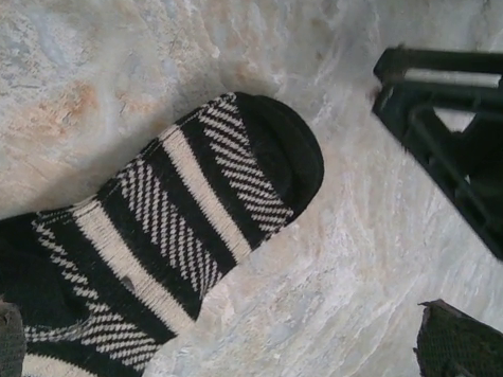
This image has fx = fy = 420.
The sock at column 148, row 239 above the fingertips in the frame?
Yes
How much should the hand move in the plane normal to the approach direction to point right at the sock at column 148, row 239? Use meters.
Left: 0.030 metres / down: 0.028 metres
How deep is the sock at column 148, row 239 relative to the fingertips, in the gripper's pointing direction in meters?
About 0.074 metres
